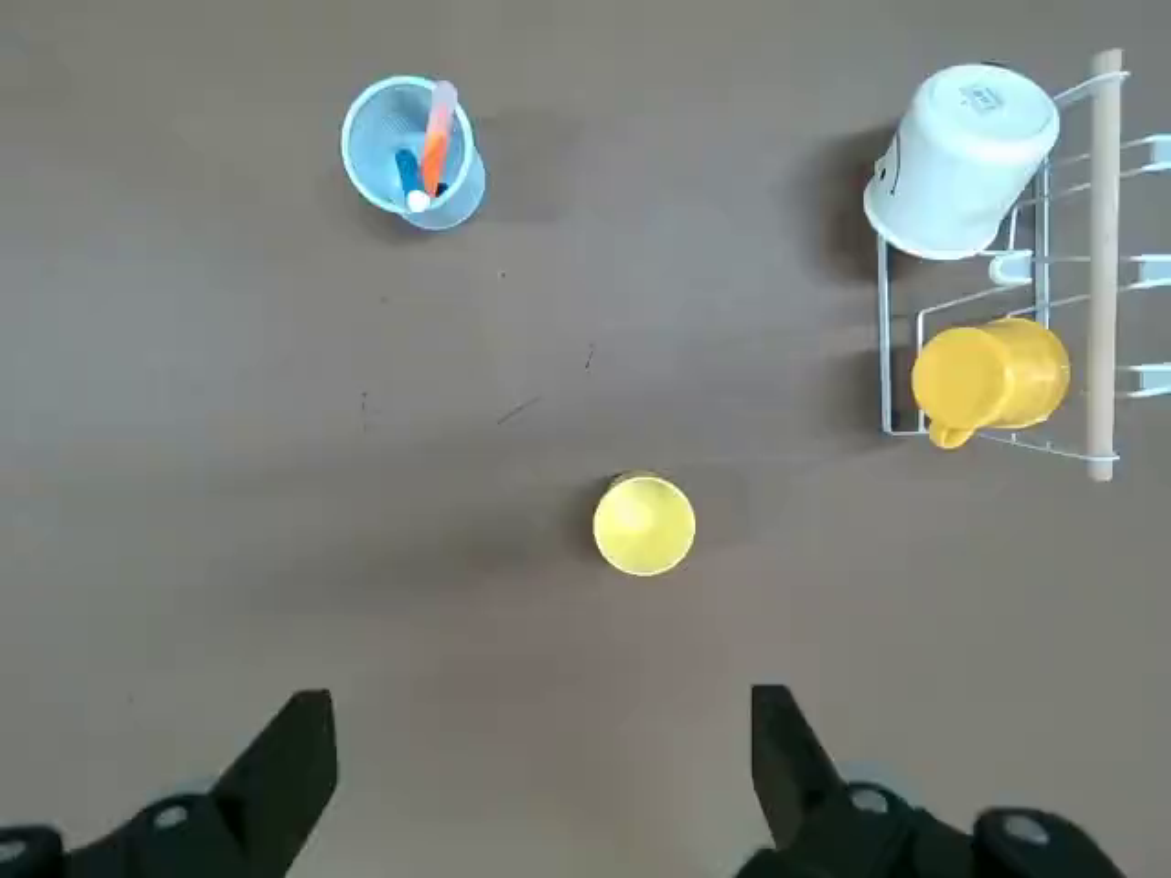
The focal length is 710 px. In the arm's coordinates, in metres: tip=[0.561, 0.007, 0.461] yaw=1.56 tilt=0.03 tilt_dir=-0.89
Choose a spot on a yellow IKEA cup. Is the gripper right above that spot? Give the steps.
Yellow IKEA cup: at (644, 520)
Spot straight below the gripper: (591, 435)
Error right in the picture: about 0.043 m
Error up in the picture: about -0.058 m
Picture right, in the arm's axes = (cos(yaw), sin(yaw)) = (cos(1.56), sin(1.56)) = (0.011, 1.000)
Picture up, in the arm's axes = (-sin(yaw), cos(yaw)) = (-1.000, 0.011)
Move = error right * picture right + error up * picture up = 0.043 * (0.011, 1.000) + (-0.058) * (-1.000, 0.011) = (0.058, 0.042) m
New position = tip + move = (0.561, 0.007) + (0.058, 0.042) = (0.619, 0.049) m
Length of the move = sqrt(0.058^2 + 0.042^2) = 0.072 m
Lined up (within 0.02 m)? 0.072 >= 0.02, so no
